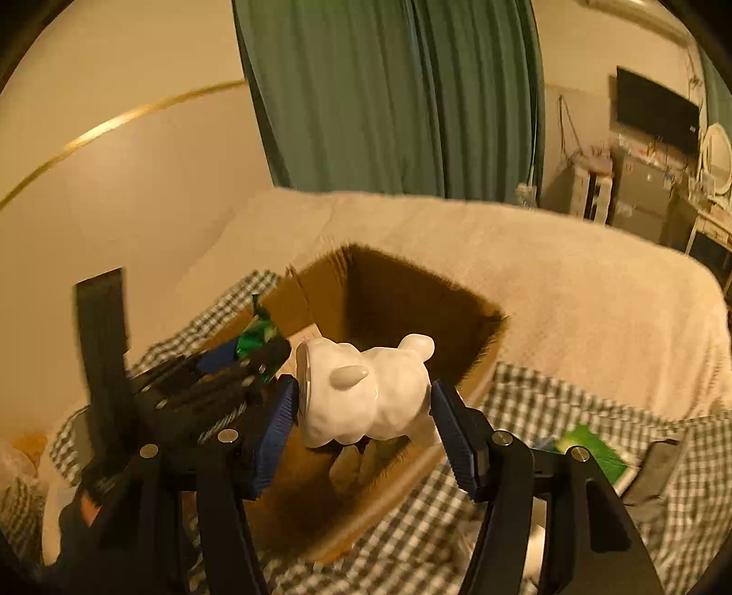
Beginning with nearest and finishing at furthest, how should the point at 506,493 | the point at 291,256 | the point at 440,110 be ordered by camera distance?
the point at 506,493 < the point at 291,256 < the point at 440,110

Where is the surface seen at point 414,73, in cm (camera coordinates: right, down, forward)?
(36.4, -168.1, 160.9)

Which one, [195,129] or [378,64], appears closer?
[195,129]

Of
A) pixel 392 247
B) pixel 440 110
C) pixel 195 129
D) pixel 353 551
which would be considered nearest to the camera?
pixel 353 551

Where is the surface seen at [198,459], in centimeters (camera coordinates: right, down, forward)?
(-4.8, 4.6, 6.0)

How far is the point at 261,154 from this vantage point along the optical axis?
34.79 inches

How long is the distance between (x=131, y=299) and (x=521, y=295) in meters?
0.965

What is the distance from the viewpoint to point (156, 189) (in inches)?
24.38

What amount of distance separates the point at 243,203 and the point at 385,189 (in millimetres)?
991

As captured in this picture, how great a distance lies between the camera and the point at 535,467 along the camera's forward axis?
0.061m

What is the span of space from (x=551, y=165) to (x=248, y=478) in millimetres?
2273

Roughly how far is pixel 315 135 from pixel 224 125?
479mm

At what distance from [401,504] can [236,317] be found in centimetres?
26.9

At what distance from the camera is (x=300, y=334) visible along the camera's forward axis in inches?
12.66

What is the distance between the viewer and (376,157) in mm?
1488

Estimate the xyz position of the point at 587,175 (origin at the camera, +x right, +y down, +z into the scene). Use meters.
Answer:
(1.273, -0.719, 1.144)

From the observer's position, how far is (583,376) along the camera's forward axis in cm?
27.9

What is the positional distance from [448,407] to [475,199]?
242.4cm

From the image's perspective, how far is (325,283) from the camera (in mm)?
354

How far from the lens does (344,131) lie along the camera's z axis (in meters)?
1.239

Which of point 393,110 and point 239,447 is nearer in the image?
point 239,447

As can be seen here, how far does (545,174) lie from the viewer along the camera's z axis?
1632 millimetres

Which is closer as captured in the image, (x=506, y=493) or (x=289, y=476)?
(x=506, y=493)
